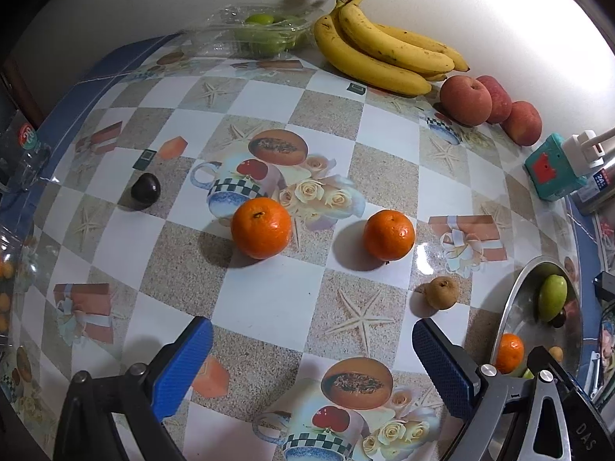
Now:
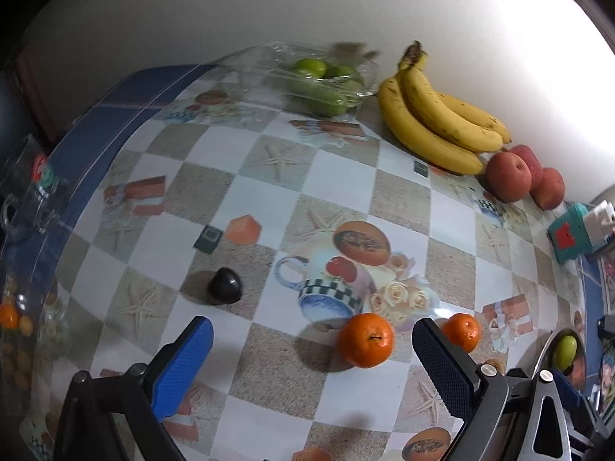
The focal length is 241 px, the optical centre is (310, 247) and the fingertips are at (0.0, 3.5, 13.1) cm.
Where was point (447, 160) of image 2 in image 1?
[385, 80]
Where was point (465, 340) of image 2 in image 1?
[387, 234]
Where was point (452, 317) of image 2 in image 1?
[375, 213]
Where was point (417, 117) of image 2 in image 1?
[352, 44]
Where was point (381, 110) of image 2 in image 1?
[317, 45]
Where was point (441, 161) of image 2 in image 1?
[380, 81]
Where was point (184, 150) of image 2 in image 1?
[139, 99]
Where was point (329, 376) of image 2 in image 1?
[228, 271]
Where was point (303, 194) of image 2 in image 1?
[228, 114]
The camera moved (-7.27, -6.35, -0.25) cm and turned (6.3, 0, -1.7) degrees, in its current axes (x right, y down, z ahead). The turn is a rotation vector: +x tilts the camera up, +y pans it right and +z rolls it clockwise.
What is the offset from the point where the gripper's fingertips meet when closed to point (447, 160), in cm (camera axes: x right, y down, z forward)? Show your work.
Same point in image 1: (385, 80)
Lens distortion: too large to triangulate
Depth by eye ~ 24.7 cm
Right of the camera ~ 16.8 cm
Down from the camera ~ -10.8 cm
Offset = (right, down, depth) - fingertips = (16.8, -10.8, 24.7) - (0.0, 3.5, 13.1) = (16.8, -14.3, 11.6) cm
Between the fingers? no
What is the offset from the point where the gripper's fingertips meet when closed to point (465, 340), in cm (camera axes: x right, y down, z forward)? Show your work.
Same point in image 1: (387, 234)
Lens distortion: too large to triangulate
Depth by eye ~ 15.3 cm
Right of the camera ~ 12.4 cm
Down from the camera ~ 7.4 cm
Offset = (right, down, depth) - fingertips = (12.4, 7.4, 15.3) - (0.0, 3.5, 13.1) = (12.4, 3.9, 2.2) cm
Between the fingers? no
